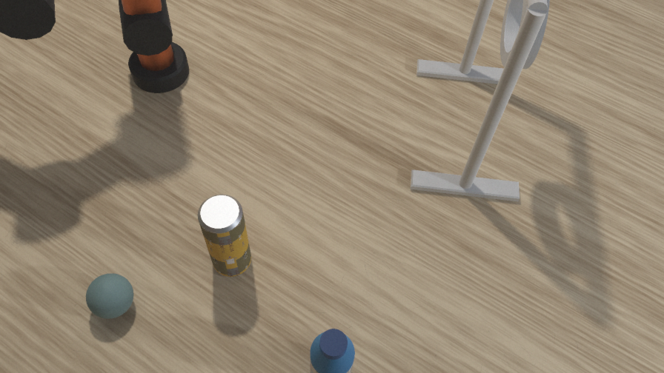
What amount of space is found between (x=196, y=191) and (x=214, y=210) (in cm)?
18.2

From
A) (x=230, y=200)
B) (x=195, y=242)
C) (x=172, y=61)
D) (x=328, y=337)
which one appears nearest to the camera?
(x=328, y=337)

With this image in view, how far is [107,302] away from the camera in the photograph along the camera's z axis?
0.720m

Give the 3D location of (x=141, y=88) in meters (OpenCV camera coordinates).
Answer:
(-0.309, -0.160, 0.960)

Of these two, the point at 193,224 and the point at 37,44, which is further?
the point at 37,44

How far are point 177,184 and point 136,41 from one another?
22.0 centimetres

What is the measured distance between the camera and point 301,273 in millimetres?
803

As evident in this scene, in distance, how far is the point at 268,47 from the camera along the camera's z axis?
1028mm

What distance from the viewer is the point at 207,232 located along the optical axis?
69.2 centimetres

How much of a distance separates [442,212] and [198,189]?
0.358 meters

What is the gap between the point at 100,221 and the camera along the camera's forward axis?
0.835 m

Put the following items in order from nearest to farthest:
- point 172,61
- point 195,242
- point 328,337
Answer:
point 328,337, point 195,242, point 172,61

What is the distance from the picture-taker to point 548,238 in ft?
2.769

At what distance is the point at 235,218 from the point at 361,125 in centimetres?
32.7

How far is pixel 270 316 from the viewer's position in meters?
0.769

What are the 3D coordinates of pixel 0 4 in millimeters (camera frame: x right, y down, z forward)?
(-368, -202, 656)

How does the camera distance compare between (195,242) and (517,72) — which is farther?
(195,242)

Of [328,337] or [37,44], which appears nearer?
[328,337]

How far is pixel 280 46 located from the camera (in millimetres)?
1031

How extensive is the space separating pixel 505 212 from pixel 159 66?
1.902 ft

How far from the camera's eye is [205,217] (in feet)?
2.271

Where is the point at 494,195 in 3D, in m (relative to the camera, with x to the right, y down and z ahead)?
(0.239, 0.014, 0.868)

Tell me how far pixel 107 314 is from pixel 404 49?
2.123 feet
